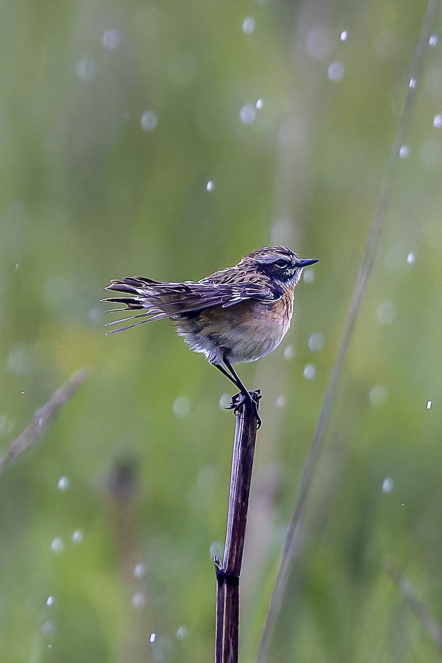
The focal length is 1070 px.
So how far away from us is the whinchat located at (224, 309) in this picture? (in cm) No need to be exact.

54 cm

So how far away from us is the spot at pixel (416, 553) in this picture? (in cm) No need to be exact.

71 cm

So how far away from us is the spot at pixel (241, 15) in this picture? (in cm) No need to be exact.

74 cm

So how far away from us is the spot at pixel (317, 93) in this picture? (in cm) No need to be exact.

73 cm

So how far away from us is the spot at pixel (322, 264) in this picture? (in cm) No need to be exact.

72 cm

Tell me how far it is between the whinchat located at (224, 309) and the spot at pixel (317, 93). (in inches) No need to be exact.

10 in

